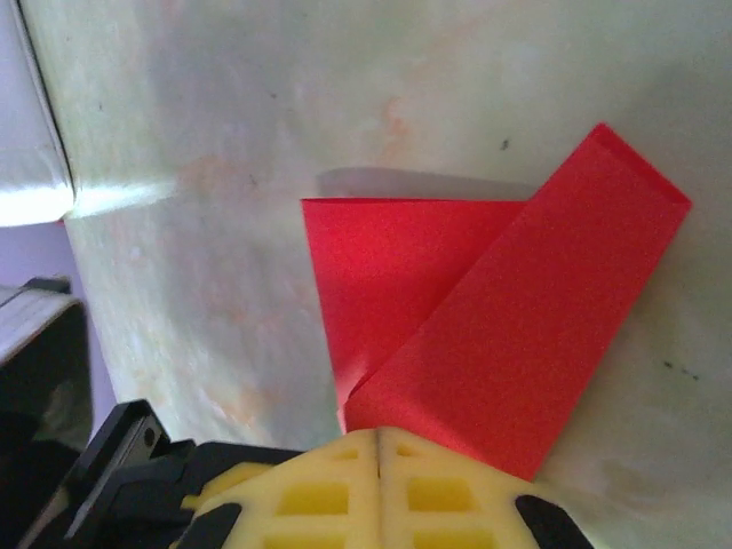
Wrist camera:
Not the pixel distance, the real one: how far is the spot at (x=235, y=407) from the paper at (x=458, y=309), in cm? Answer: 16.6
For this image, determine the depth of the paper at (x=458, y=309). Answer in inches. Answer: 3.3
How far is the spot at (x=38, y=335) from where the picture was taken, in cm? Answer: 8.0
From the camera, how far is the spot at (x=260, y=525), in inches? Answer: 2.3
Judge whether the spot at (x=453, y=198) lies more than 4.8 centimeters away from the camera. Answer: Yes
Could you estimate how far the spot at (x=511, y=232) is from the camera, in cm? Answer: 7.4
